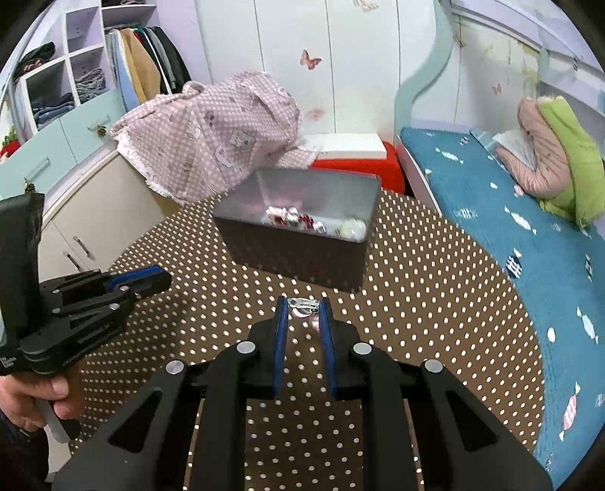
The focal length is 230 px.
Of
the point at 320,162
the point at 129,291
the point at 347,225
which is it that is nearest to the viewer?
the point at 129,291

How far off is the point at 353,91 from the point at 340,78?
0.365ft

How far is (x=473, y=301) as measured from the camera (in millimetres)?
175

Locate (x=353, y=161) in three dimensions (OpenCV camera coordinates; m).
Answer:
(0.264, -0.440, 1.134)

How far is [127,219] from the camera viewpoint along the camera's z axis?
80.7cm

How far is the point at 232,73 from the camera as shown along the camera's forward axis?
1.09m

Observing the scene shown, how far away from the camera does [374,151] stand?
43.57 inches

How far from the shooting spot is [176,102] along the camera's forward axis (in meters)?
0.65

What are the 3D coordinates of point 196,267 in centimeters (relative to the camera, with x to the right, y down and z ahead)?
(-12.6, 2.6, 25.6)

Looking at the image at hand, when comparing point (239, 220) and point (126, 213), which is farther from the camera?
point (126, 213)

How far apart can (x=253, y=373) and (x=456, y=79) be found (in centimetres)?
163.6

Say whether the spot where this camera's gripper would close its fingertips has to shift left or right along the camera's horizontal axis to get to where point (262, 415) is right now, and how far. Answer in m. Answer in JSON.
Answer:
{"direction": "left", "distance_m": 0.031}

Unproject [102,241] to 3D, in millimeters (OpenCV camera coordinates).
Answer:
(-795, -16, 675)

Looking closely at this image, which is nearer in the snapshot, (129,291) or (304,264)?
(129,291)

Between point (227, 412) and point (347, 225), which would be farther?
point (347, 225)

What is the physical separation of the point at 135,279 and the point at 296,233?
136mm

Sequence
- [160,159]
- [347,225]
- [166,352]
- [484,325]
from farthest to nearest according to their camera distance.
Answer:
[160,159] > [347,225] > [166,352] > [484,325]

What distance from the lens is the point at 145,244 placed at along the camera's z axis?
30.3cm

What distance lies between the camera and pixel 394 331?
0.17 m

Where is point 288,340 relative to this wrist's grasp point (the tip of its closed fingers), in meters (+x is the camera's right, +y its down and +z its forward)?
(-0.012, 0.042, 0.054)

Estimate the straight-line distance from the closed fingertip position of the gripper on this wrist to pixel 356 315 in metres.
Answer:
0.08

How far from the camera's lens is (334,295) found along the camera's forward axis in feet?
0.68

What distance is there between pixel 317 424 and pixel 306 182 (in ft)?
0.76

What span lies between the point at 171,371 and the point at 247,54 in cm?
152.6

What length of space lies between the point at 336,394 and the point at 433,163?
1.11m

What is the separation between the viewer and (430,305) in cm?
18.4

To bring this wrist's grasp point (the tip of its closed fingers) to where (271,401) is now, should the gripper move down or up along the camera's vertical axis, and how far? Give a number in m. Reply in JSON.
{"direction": "down", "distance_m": 0.081}
